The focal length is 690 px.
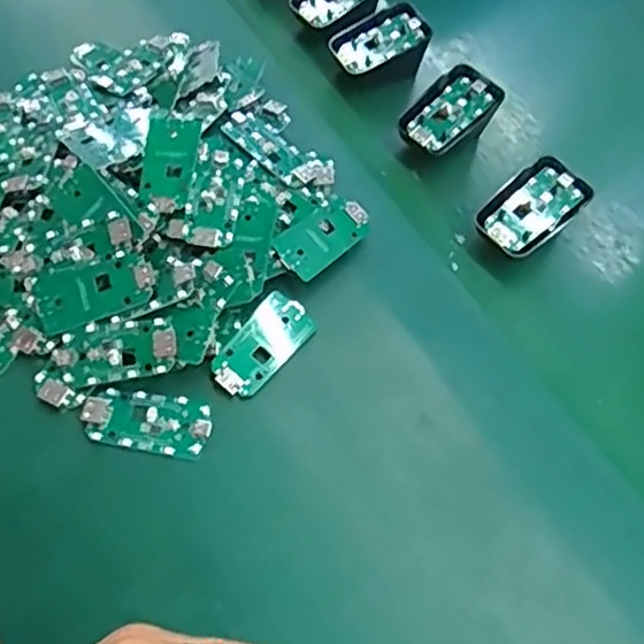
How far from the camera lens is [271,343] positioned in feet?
1.234

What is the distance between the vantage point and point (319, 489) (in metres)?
0.347

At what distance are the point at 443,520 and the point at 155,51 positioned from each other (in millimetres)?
368

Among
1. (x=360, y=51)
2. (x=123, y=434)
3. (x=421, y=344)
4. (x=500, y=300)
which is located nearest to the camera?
(x=123, y=434)

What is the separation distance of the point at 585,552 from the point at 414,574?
8.5 cm

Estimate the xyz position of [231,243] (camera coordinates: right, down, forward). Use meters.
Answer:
(-0.051, -0.045, 0.387)

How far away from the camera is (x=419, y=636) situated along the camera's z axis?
324mm

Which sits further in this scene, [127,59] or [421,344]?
[127,59]

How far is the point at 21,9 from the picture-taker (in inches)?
21.19

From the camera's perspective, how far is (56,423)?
0.348 metres

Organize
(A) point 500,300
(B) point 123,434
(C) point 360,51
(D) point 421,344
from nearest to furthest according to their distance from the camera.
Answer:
(B) point 123,434, (D) point 421,344, (A) point 500,300, (C) point 360,51

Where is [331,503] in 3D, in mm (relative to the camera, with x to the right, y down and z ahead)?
(5, 91, 345)

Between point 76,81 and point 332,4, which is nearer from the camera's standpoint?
point 76,81

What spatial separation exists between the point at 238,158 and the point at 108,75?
127 millimetres

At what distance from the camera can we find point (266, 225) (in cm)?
39.8

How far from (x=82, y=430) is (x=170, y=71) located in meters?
0.259

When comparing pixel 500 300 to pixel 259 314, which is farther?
pixel 500 300

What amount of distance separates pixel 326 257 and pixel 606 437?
188 millimetres

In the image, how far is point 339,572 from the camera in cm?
33.5

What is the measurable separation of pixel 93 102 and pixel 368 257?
0.208 m

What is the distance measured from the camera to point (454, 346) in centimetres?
39.7

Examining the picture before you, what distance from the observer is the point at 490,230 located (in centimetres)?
42.5

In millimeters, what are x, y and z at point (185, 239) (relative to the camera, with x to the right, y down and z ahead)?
(-77, -46, 387)
